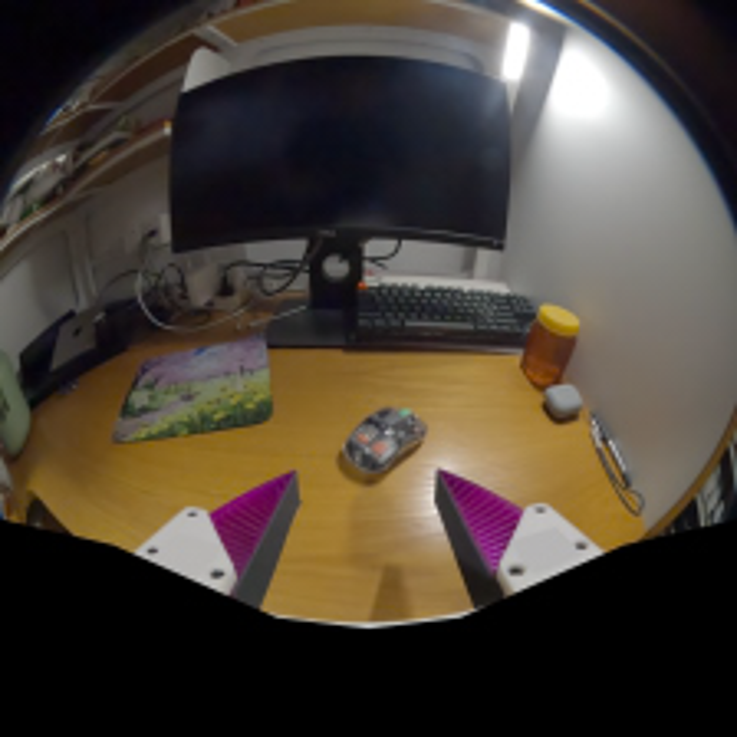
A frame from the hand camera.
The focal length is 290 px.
Distance, the spot at pixel (435, 254) to the spot at pixel (406, 133)? (in inches)
=> about 15.6 inches
What distance separates the spot at pixel (458, 373) from the camera? (in inches)
=> about 16.9 inches
what depth is the spot at pixel (360, 314) at
(in inches)
=> about 18.0 inches
Can you tell how far the spot at pixel (505, 557) is from the camera? (in inches)
=> about 2.8 inches
Find the depth of the spot at pixel (284, 600). (in inches)
=> about 6.6 inches
